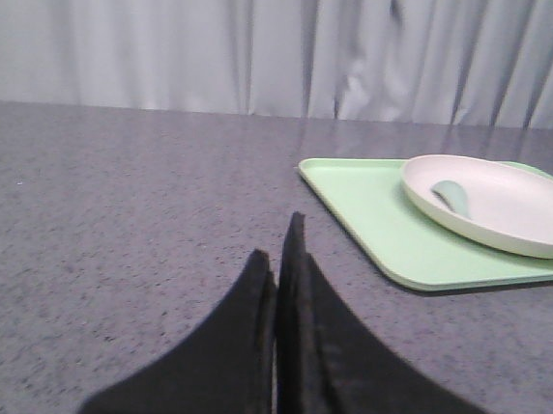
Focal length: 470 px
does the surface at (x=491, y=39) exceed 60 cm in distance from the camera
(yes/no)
Yes.
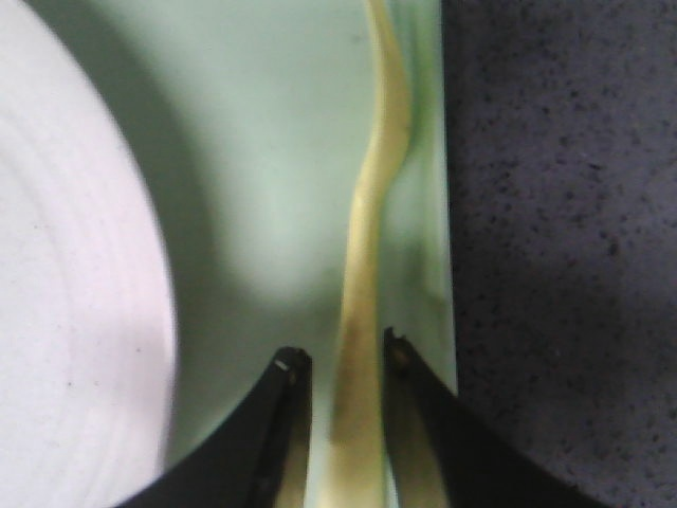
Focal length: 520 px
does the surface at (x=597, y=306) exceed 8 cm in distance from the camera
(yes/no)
Yes.
